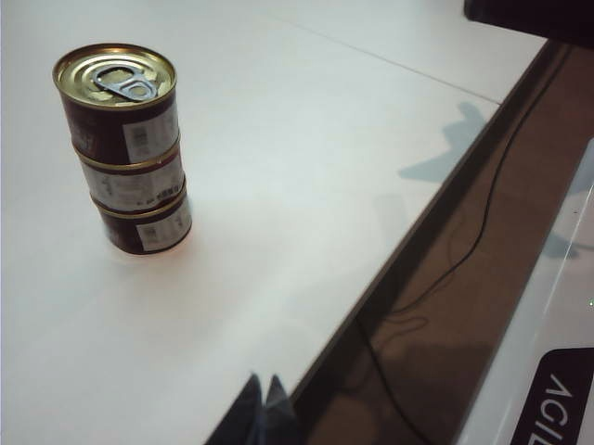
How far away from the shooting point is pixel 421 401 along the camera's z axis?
98.3cm

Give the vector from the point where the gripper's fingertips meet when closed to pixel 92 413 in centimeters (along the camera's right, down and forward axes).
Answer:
(-9.1, 5.2, 10.5)

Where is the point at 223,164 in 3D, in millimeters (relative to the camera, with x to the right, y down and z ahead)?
(-63, -46, 326)

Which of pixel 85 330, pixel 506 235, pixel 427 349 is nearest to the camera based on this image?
pixel 85 330

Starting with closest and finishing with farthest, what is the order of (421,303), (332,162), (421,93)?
(332,162), (421,93), (421,303)

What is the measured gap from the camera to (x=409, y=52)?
476mm

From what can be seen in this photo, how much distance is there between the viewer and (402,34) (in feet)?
1.657

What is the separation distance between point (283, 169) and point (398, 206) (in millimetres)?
92

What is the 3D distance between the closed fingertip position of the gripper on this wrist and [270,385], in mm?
127

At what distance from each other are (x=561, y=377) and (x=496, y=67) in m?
0.356

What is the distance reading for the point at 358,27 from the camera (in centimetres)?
50.9

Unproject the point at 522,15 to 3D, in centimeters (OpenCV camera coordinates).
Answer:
(11.4, -10.9, 22.0)

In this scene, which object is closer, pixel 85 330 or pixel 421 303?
pixel 85 330

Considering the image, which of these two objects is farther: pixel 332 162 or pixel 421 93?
pixel 421 93

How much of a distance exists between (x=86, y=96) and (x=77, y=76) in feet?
0.049

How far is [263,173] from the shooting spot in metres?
0.323

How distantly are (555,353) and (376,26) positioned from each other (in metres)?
0.421

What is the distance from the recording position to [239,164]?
0.327 meters

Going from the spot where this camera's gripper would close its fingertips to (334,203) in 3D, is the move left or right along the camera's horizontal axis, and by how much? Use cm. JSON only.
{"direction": "right", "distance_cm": 3.1}

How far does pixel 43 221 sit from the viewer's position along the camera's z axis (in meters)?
0.275

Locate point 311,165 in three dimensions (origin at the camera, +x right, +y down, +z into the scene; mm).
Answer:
(5, -46, 333)

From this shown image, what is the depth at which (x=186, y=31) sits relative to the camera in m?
0.468

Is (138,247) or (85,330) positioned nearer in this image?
(85,330)

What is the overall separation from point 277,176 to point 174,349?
149 millimetres

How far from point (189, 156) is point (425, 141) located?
0.199 metres

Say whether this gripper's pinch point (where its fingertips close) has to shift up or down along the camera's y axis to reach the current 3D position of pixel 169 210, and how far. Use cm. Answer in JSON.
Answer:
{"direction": "up", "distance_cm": 4.6}

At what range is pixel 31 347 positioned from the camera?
0.219 meters
